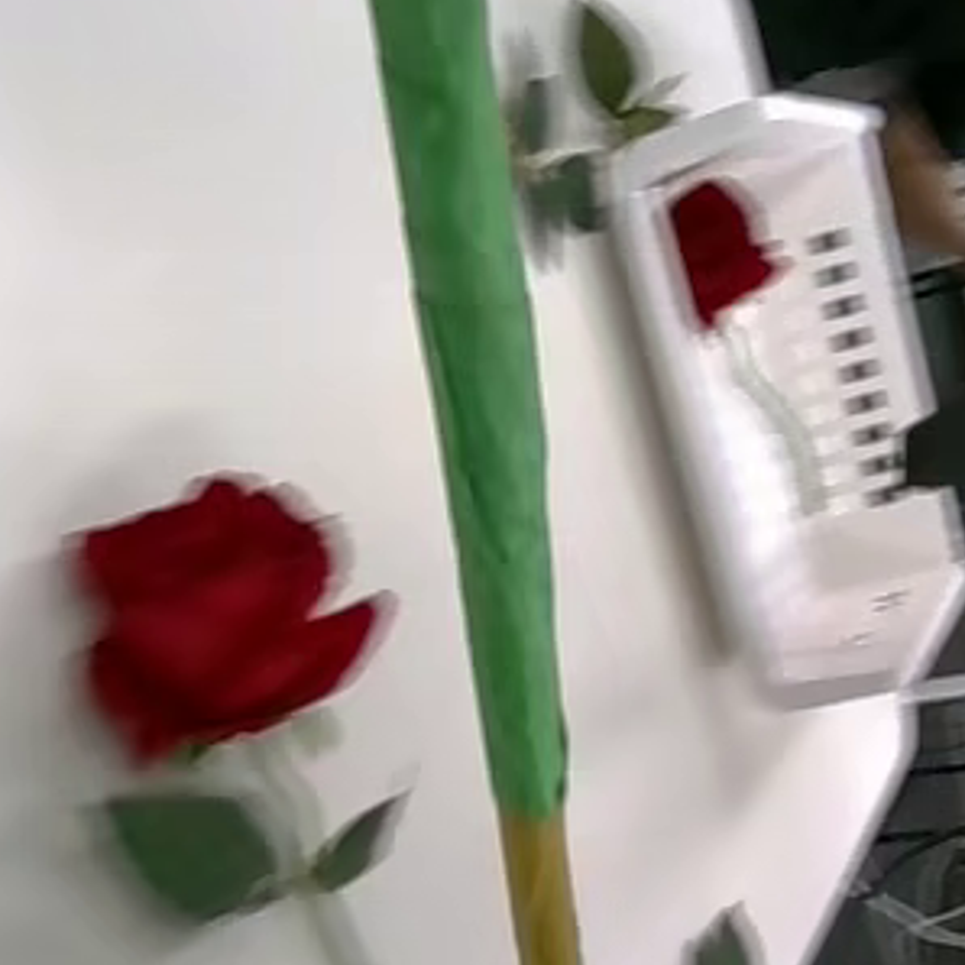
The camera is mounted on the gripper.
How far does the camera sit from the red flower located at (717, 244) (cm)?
Estimated at 78.5 centimetres.
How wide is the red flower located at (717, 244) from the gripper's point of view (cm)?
4.9 centimetres wide.
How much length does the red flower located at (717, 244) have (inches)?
close to 2.9 inches
